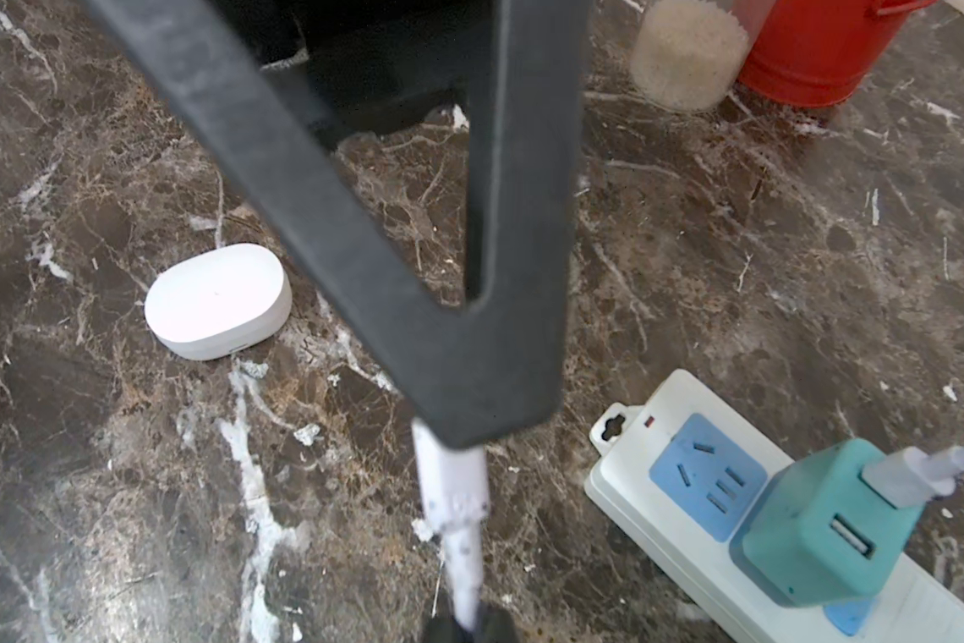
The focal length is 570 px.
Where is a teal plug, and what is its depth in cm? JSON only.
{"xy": [821, 541], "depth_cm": 16.1}
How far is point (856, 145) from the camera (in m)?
0.340
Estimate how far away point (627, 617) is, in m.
0.220
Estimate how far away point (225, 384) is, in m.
0.255
